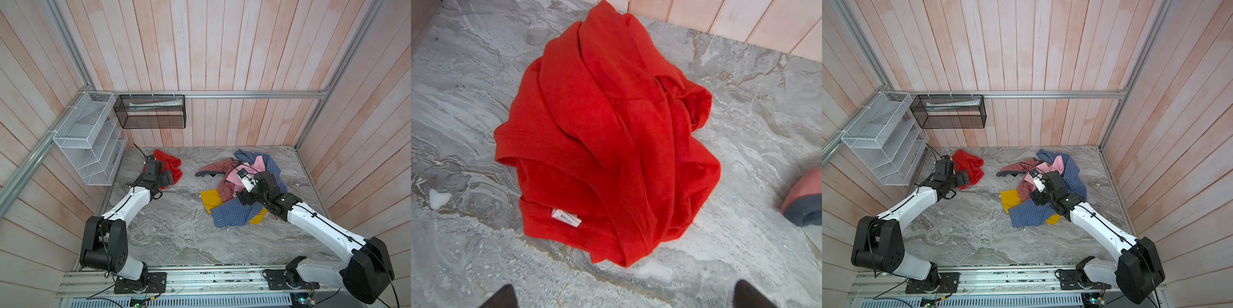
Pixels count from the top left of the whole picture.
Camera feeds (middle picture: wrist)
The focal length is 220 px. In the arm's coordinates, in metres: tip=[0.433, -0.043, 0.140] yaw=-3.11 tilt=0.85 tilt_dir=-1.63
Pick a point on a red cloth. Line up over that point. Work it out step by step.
Red cloth: pixel (605, 130)
Spot straight below the gripper: (608, 275)
Offset right in the image ≈ -0.009 m
Offset up in the image ≈ 0.107 m
Image right, in the arm's axes = (cos(yaw), sin(yaw)) = (cos(-3.11), sin(-3.11)) = (-1.000, -0.032)
Image up, in the arm's axes = (-sin(yaw), cos(yaw)) = (0.032, -1.000)
Move = offset right × image right + offset up × image up = -0.009 × (-1.000, -0.032) + 0.107 × (0.032, -1.000) = (0.012, -0.107) m
New position = tip + move = (0.433, -0.043) + (0.012, -0.107) = (0.445, -0.150) m
Length of the move = √(0.012² + (-0.107)²) = 0.108 m
Lined up to begin with (within 0.02 m)? 0.108 ≥ 0.02, so no
